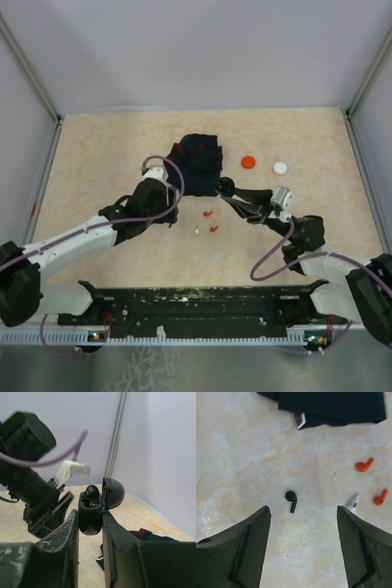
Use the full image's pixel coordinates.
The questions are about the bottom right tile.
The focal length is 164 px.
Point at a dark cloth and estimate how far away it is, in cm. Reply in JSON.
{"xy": [335, 403], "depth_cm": 20.5}
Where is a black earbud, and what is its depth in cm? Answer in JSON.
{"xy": [291, 497], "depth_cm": 23.2}
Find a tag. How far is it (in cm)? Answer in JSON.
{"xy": [300, 419], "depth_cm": 22.2}
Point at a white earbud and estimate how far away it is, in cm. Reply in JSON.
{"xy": [353, 502], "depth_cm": 24.3}
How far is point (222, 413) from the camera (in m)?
0.218
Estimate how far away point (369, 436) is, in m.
0.255
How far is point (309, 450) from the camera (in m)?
0.240
